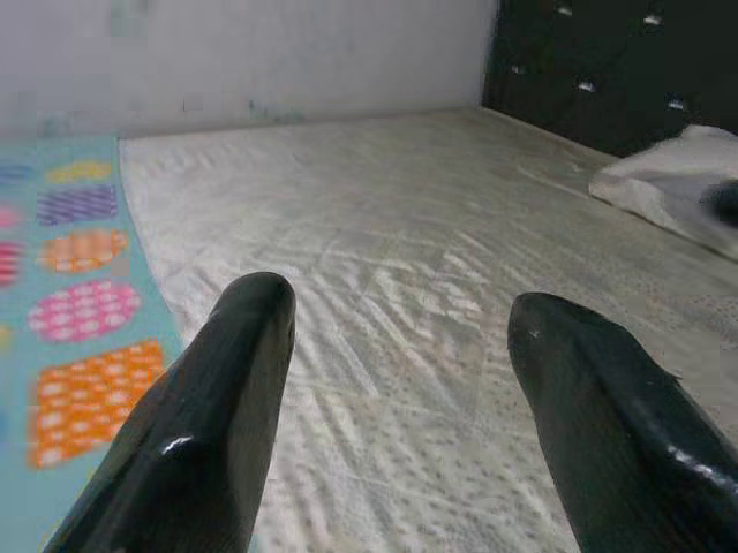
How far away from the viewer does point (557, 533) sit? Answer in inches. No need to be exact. 16 inches.
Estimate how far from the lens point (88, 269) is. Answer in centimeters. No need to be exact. 70 centimeters.
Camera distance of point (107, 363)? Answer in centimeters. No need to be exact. 55 centimeters.
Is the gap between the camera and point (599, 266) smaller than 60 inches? Yes.
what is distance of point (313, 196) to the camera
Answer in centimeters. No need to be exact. 97 centimeters.
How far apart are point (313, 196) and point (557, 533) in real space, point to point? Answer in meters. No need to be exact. 0.74 meters.
